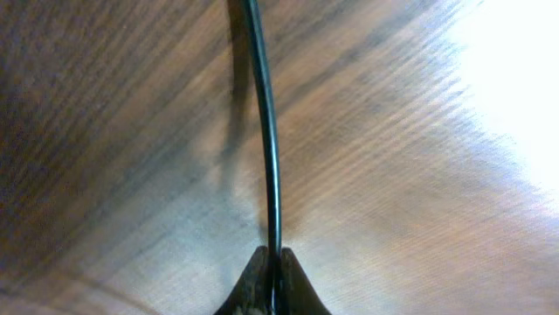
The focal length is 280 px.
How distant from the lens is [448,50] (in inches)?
2.47

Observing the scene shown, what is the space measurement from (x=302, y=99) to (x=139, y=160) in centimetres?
5.0

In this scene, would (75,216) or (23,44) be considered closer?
(23,44)

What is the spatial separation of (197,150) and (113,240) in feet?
0.18

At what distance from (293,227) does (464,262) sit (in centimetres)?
6.8

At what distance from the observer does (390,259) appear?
10.6 centimetres

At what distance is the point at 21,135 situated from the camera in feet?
0.25

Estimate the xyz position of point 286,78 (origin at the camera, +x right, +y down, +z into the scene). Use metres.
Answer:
(0.002, -0.018, 0.067)

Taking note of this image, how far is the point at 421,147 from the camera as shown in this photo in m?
0.08

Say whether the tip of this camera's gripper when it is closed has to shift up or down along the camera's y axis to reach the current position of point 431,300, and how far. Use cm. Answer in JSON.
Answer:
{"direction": "down", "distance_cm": 2.8}

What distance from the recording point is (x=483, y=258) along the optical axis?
105 mm

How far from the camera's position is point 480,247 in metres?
0.10

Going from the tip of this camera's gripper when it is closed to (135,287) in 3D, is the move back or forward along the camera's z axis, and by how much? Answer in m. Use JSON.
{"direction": "forward", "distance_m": 0.024}

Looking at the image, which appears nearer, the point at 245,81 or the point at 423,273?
the point at 245,81

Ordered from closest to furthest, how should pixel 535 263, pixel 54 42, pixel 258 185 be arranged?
pixel 54 42, pixel 258 185, pixel 535 263

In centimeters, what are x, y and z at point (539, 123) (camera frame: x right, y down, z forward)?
(6.8, -0.8, 7.3)

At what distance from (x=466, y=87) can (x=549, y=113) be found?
0.080ft

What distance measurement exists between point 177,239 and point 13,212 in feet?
0.18

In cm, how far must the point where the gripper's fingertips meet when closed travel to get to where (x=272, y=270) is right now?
1.6

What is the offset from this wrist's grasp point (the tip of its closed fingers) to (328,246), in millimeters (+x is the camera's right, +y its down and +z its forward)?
(19, -3, 7)

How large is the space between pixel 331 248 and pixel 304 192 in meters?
0.03

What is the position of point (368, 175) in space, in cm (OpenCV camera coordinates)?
(2.7, 0.6, 8.3)

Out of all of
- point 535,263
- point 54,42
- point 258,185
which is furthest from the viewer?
point 535,263

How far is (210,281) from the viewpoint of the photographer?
0.12 meters

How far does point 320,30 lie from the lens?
61mm

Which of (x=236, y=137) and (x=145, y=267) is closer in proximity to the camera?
(x=236, y=137)

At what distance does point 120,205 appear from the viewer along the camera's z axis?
9.2cm
